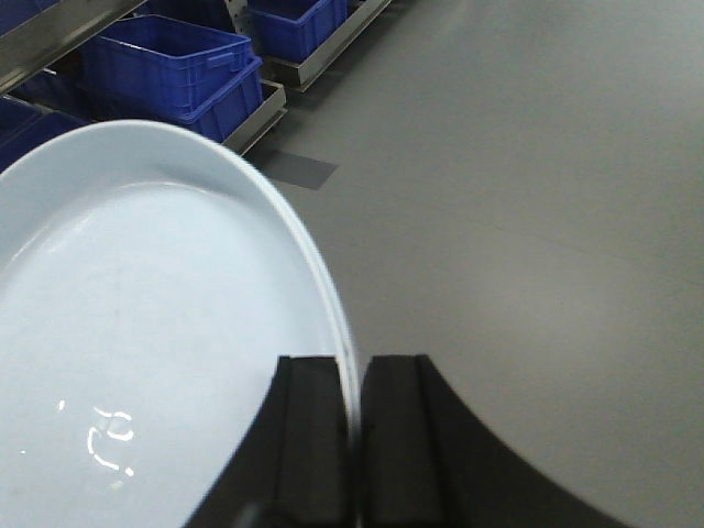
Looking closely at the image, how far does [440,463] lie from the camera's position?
0.083 metres

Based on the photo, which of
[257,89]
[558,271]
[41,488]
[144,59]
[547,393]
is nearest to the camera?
[41,488]

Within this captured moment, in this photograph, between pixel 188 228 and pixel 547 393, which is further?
pixel 547 393

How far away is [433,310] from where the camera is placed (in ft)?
4.585

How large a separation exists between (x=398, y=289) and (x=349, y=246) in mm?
238

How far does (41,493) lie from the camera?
165mm

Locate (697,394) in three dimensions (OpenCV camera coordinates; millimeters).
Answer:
(695, 296, 1095)

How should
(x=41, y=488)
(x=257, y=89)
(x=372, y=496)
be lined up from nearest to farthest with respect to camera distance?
1. (x=372, y=496)
2. (x=41, y=488)
3. (x=257, y=89)

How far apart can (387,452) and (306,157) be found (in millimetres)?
1941

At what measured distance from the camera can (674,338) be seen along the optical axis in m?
1.183

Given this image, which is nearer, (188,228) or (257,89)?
(188,228)

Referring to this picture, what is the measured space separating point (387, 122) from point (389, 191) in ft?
1.266

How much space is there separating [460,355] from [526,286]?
0.252 m

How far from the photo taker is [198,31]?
5.821ft

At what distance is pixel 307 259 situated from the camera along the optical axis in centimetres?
14.4

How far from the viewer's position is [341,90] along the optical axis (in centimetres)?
224.4

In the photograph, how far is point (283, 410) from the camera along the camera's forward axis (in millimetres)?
98

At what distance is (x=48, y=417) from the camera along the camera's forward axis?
0.172 metres

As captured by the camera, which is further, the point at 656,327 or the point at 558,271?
the point at 558,271

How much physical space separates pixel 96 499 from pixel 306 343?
0.257 feet

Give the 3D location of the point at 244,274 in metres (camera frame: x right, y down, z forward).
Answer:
(-0.033, 0.009, 0.169)

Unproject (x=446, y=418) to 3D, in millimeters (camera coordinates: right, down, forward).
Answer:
(16, 29, 93)

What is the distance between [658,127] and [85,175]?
177.5cm
